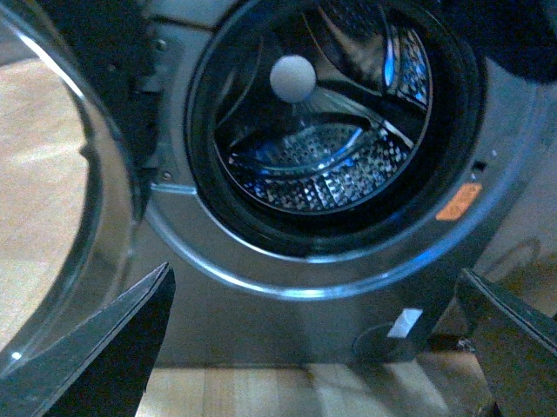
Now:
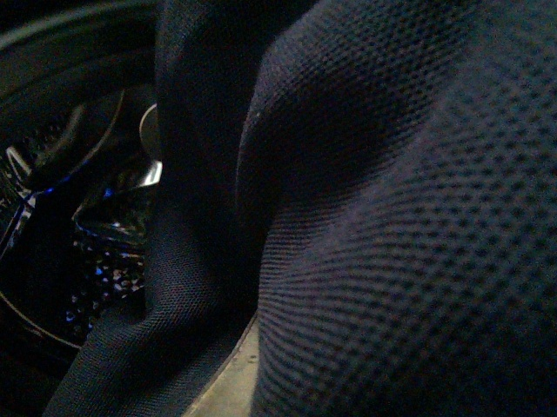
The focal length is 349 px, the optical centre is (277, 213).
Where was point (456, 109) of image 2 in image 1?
out of view
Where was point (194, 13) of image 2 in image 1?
out of view
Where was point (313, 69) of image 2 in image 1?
out of view
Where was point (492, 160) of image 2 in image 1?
out of view
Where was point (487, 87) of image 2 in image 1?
out of view
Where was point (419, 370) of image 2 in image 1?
on the gripper
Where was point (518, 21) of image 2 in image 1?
out of view
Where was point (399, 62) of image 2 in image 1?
out of view
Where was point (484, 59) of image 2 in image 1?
out of view
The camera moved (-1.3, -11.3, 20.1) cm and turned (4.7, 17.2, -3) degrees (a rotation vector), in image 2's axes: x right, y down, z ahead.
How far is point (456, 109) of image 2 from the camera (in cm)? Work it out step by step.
Same point in image 1: out of view, so can't triangulate
Depth by eye ≈ 5.3 cm
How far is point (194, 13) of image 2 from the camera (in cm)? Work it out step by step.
Same point in image 1: out of view, so can't triangulate
Depth by eye ≈ 7.0 cm
